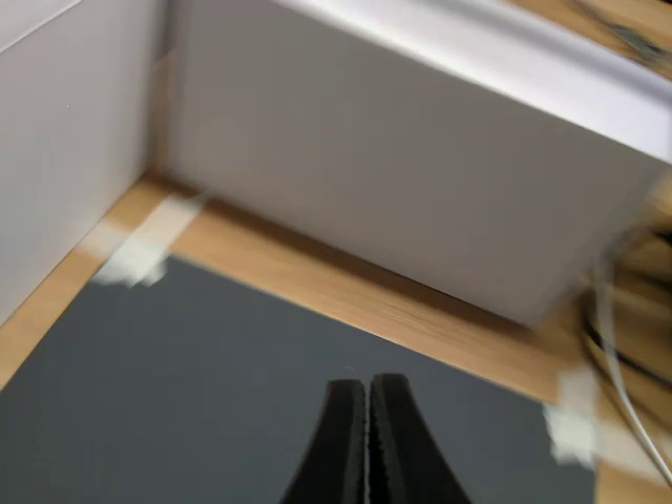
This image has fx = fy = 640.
Looking through the camera, the surface at (480,410) is about 48.3 centimetres away.
When the surface at (264,45) and the surface at (526,323) are compared by distance to the camera, the closer is the surface at (264,45).
Looking through the camera, the surface at (333,126) is about 46.5 centimetres away.
